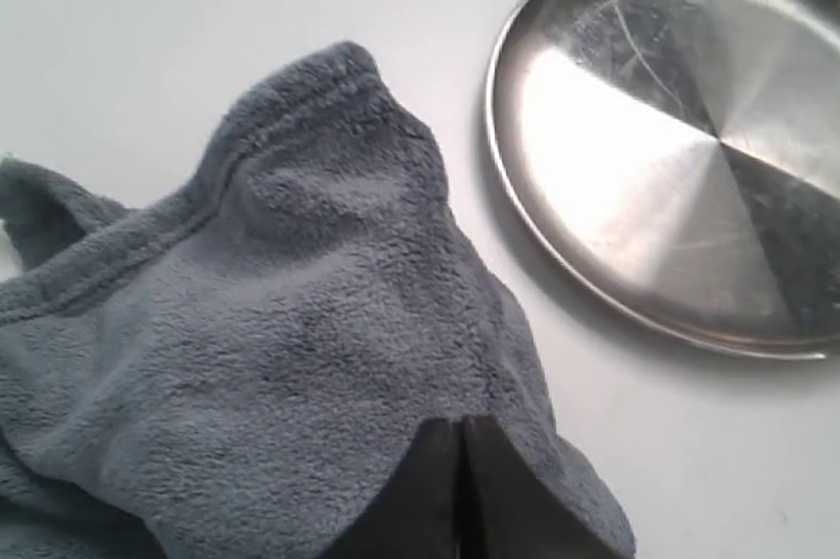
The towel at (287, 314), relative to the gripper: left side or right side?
left
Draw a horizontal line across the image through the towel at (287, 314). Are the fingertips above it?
no
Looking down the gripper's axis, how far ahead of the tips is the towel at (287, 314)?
0.089 metres
